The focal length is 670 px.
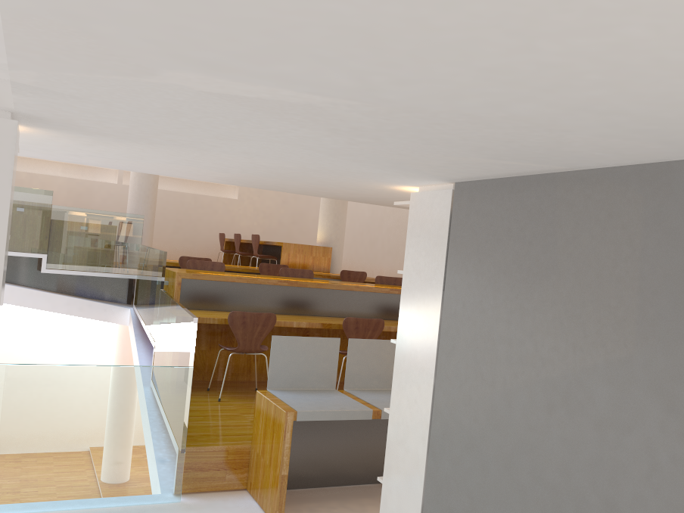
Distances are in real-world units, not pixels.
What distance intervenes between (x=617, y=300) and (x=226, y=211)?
11.3 metres

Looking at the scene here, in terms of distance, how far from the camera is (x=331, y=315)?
6.37m

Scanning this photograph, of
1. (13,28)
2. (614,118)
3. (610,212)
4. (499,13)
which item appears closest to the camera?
(499,13)

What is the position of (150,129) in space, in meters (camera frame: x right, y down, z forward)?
(-0.63, -0.42, 2.23)

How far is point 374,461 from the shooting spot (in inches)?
173

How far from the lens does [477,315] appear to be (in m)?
2.59

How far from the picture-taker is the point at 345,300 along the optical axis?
6.42m

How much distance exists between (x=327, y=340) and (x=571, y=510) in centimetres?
234

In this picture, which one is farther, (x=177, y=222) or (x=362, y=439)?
(x=177, y=222)

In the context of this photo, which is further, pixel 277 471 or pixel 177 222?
pixel 177 222

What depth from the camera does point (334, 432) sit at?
14.0 ft

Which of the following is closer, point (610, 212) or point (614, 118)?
point (614, 118)

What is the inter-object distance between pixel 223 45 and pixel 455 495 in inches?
80.2

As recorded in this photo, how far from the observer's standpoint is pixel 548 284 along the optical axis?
225 centimetres

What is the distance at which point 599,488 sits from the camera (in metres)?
1.97

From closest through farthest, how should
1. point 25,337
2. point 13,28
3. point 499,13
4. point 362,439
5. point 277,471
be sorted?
point 499,13, point 13,28, point 277,471, point 362,439, point 25,337

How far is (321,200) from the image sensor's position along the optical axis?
10.4m

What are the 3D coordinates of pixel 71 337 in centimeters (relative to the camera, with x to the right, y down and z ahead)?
(-476, 142, 1190)

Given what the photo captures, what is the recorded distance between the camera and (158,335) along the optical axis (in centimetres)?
549

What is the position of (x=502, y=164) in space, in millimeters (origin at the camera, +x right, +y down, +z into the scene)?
(530, -304, 2210)

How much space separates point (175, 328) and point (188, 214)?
27.3 ft

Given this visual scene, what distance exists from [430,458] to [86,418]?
189 centimetres

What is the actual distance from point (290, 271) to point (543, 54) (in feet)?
20.2
